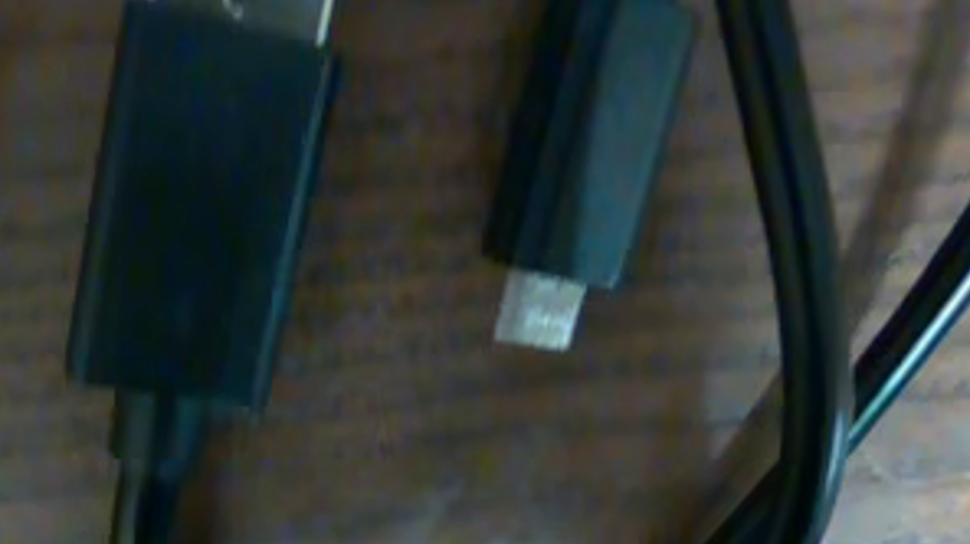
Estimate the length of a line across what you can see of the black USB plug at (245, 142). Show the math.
True size ≈ 1.5 cm
Opposite edges: (108, 115), (320, 157)
Apparent size = √((320 − 108)² + (157 − 115)²) = 216 px
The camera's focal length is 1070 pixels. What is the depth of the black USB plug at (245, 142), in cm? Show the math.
Depth = focal length × true size / apparent size = 1070 × 1.5 / 216 = 7.4 cm
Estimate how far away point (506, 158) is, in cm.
8.3
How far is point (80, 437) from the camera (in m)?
0.089
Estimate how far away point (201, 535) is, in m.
0.093
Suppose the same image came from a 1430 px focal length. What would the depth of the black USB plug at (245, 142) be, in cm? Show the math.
Depth = focal length × true size / apparent size = 1430 × 1.5 / 216 = 9.9 cm
